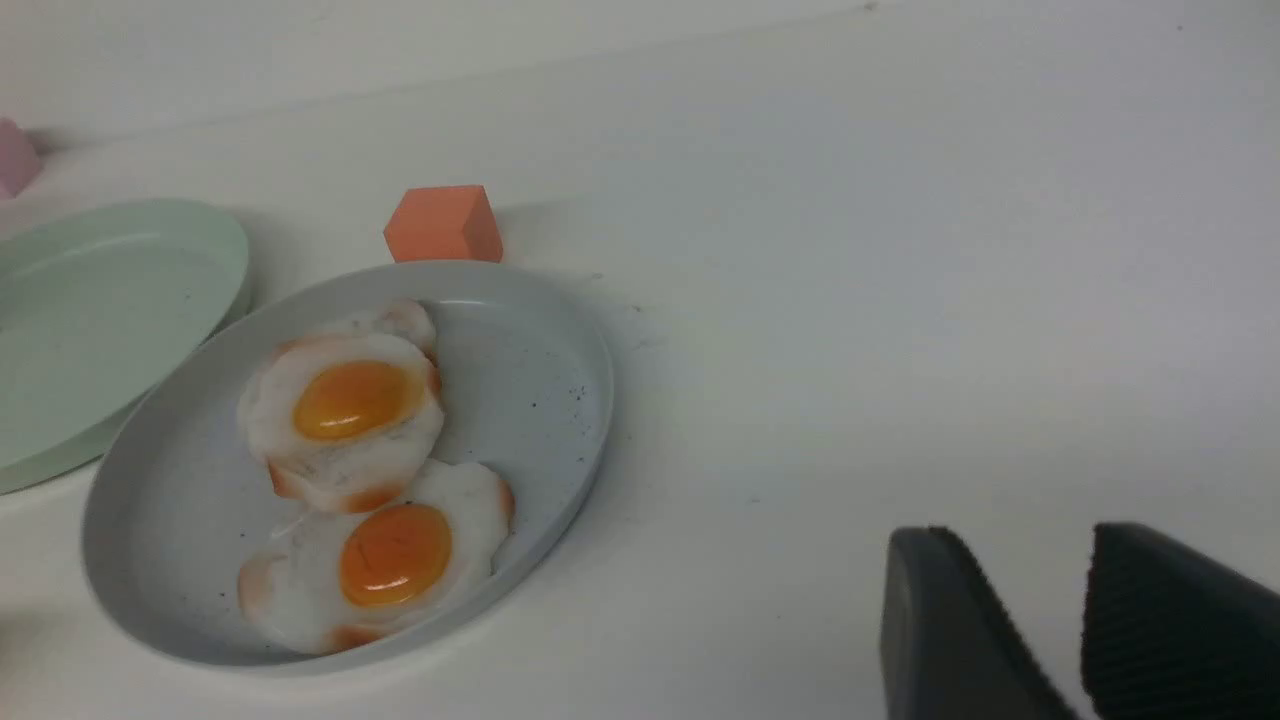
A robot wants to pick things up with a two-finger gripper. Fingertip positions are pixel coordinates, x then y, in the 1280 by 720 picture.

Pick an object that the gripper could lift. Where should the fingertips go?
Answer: [[250, 508], [476, 382]]

